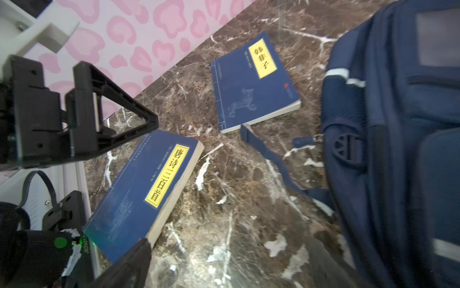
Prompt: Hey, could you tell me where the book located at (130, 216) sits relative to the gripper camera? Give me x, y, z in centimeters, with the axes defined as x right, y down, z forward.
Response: (-14.1, 9.7, 23.1)

